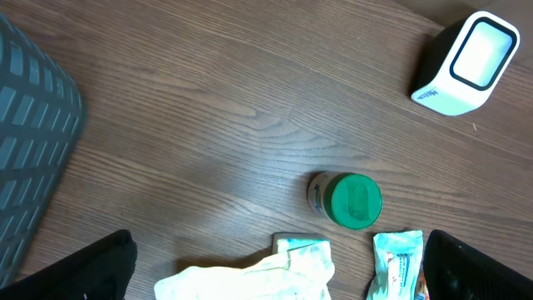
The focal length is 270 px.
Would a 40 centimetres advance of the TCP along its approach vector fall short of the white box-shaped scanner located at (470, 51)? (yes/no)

no

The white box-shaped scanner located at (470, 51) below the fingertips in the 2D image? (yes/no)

no

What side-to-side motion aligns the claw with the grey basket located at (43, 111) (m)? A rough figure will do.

left 0.19 metres

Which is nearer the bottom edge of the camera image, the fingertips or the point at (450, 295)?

the point at (450, 295)

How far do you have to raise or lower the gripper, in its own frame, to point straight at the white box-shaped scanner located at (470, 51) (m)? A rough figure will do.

up 0.03 metres

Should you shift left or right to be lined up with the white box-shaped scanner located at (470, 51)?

right

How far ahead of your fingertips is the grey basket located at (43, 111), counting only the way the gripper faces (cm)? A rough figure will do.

approx. 15 centimetres

